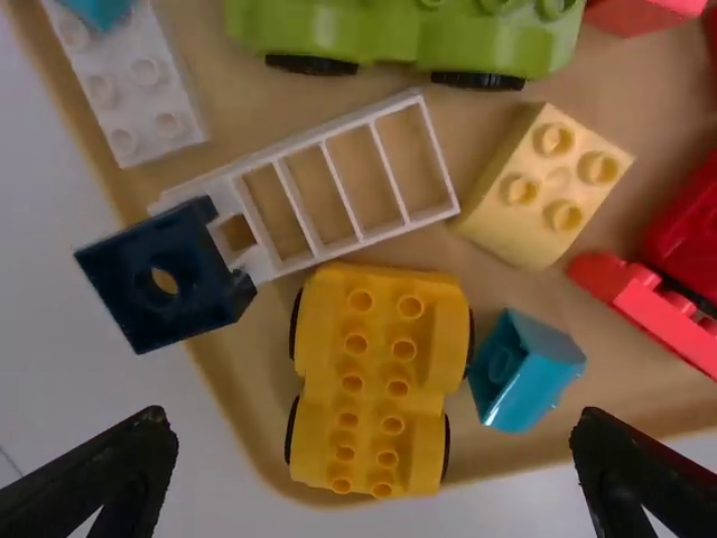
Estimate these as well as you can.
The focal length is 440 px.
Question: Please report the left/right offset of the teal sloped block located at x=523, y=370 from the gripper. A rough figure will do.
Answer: Around 2 inches right.

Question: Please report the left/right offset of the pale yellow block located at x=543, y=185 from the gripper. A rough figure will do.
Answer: Around 2 inches right.

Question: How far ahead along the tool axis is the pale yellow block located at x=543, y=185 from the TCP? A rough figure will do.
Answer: That'd be 2 inches.

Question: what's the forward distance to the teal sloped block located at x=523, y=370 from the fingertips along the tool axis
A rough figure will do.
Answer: 2 inches along the approach axis.

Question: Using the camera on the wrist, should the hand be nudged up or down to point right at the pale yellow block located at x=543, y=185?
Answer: That's a move up.

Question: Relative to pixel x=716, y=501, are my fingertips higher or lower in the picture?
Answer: In the picture, the fingertips appear higher than pixel x=716, y=501.

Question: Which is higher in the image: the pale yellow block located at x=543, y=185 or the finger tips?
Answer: In the image, the pale yellow block located at x=543, y=185 appears higher than the finger tips.

